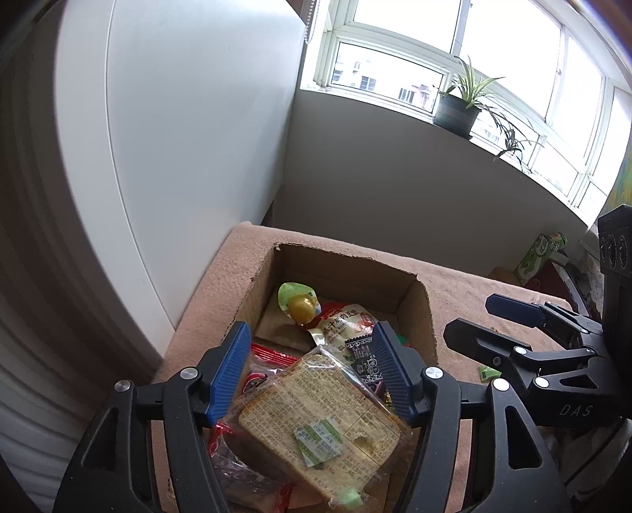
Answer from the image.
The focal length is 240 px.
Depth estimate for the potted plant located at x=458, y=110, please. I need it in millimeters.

516 millimeters.

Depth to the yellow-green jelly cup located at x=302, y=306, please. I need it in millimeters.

221 millimeters.

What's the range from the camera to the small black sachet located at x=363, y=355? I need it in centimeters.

20.4 centimeters.

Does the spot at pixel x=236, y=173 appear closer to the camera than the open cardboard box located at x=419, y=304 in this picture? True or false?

False.

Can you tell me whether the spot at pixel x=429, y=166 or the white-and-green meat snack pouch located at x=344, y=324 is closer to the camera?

The white-and-green meat snack pouch located at x=344, y=324.

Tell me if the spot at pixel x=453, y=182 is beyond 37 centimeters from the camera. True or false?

True.

